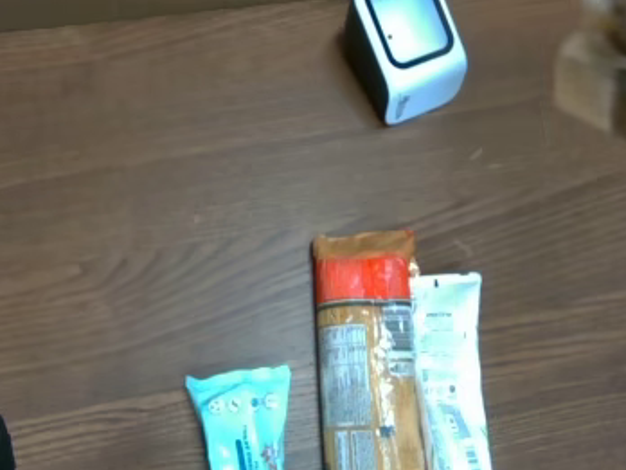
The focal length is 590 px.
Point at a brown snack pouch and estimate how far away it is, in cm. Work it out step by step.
Pixel: (364, 263)
Edge pixels: (322, 402), (415, 396)
Apparent size = sqrt((415 - 322)^2 + (402 - 396)^2) = 93 px
Actual size ≈ 7.5 cm
Depth = focal length * actual size / apparent size = 590 * 7.5 / 93 = 47.6 cm
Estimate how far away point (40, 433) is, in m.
0.466
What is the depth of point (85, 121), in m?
0.561
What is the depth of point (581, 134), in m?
0.622
